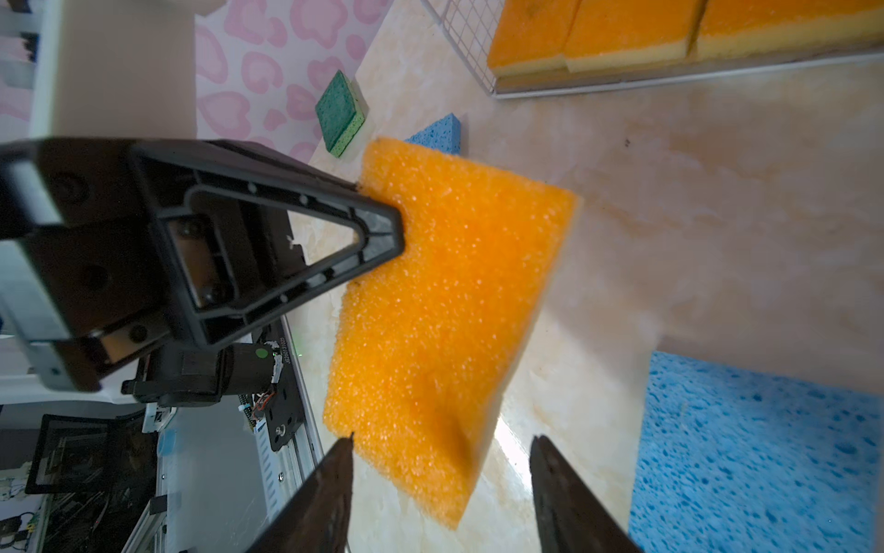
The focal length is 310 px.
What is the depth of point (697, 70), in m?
0.18
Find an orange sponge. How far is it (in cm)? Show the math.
Position in the image: (449, 296)
Opposite edges: (374, 467), (475, 163)
Size in pixels = √((475 − 374)² + (467 − 163)²) = 320 px
Physical size ≈ 11.1 cm
Distance from the camera = focal length × physical size / size in pixels = 310 × 11.1 / 320 = 10.8 cm
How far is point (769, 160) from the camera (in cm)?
16.1
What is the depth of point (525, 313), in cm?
9.1
